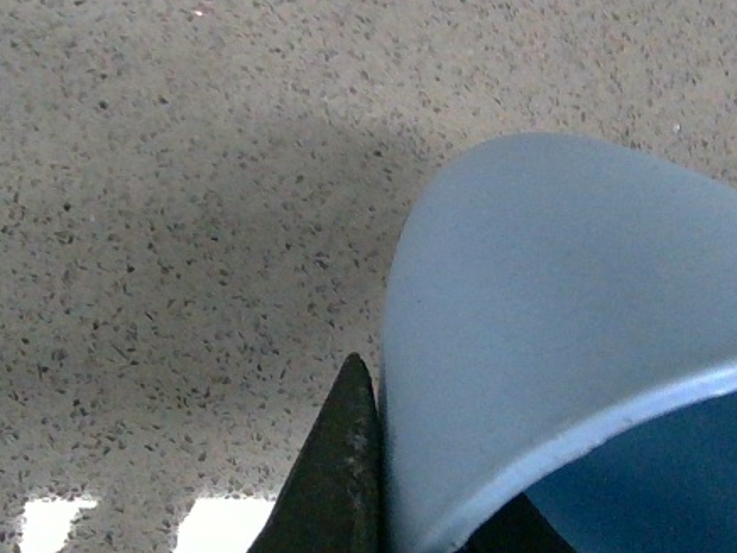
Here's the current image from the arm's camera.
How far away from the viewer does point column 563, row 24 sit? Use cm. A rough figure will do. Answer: From the viewpoint of this photo, point column 563, row 24 is 27cm away.
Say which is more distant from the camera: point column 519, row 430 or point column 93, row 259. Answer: In terms of distance to the camera, between point column 519, row 430 and point column 93, row 259 the larger belongs to point column 93, row 259.
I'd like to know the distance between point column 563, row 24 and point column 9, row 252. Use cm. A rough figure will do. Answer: From point column 563, row 24 to point column 9, row 252 it is 22cm.
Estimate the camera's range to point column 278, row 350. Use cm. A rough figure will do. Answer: Relative to the camera, point column 278, row 350 sits at a depth of 22cm.
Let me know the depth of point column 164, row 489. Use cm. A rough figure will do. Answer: As far as I can tell, point column 164, row 489 is 20cm from the camera.
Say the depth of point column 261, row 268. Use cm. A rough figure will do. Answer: Looking through the camera, point column 261, row 268 is about 22cm away.
